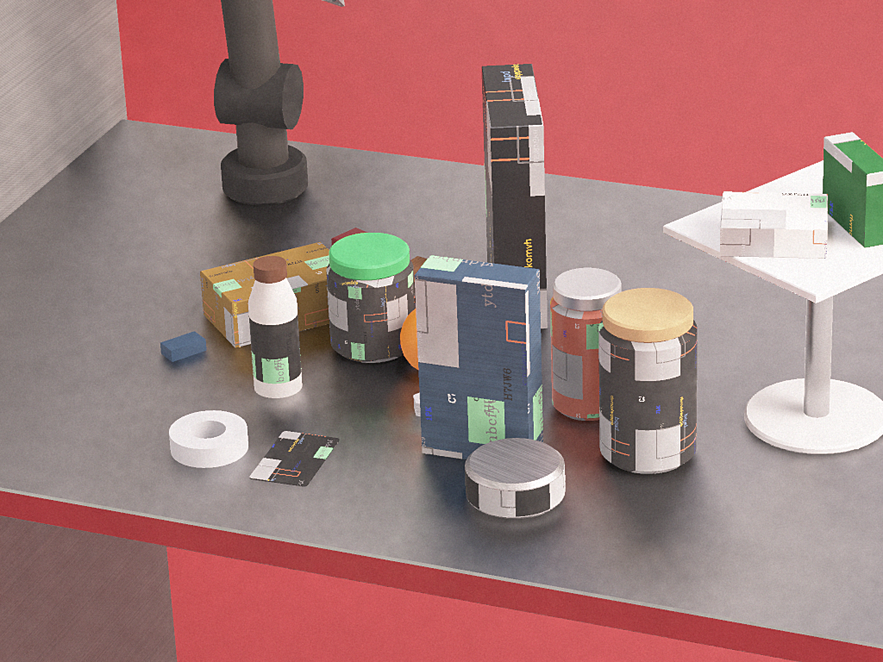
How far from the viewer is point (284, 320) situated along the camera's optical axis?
261.8cm

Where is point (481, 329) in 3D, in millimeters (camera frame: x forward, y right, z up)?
(2473, 34, 1)

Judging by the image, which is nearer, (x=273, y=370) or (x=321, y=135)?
(x=273, y=370)

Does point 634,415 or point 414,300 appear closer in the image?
point 634,415

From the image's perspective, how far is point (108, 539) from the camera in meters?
3.352

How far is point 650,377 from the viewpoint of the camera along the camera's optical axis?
245.8 centimetres

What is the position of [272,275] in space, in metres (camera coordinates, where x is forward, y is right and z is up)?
(2.601, -0.151, 0.050)

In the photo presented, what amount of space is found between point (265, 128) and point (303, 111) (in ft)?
8.097

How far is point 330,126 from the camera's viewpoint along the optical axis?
212.16 inches

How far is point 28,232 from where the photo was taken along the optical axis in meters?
2.982

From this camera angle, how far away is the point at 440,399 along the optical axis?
8.267 feet

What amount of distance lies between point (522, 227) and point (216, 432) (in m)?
0.355

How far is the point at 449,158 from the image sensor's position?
5.243 meters

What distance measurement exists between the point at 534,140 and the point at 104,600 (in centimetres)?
97.9

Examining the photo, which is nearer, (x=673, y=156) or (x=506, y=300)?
(x=506, y=300)

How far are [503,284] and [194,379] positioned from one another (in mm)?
379

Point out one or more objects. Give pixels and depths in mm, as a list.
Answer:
- card [294,459]: 2550 mm
- jar [578,339]: 2551 mm

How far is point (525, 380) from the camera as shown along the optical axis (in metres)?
2.481
